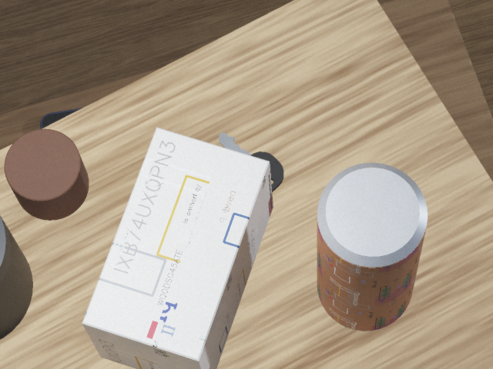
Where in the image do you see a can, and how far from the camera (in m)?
[369, 244], 0.761 m

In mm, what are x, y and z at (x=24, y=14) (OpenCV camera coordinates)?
(-306, -234, 2205)

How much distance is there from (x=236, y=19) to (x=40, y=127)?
2.555 feet

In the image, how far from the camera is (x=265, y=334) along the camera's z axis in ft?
2.909

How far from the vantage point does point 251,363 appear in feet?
2.893

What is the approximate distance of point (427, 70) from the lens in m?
1.460

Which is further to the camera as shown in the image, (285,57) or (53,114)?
(53,114)

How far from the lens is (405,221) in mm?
765

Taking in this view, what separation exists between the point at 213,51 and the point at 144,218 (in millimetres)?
153

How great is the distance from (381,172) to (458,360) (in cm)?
15.5

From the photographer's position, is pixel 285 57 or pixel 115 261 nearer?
pixel 115 261

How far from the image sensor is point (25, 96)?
216.5cm

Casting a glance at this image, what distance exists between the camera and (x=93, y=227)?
2.991 ft

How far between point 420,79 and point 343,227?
19.5 cm

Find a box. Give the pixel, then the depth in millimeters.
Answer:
(180,256), 823 millimeters

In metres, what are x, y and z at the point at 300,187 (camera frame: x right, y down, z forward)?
(0.031, 0.002, 0.914)

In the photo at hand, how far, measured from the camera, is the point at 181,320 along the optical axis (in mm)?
812

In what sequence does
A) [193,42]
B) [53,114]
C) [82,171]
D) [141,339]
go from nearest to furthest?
[141,339] < [82,171] < [53,114] < [193,42]

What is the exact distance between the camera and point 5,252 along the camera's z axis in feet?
2.694
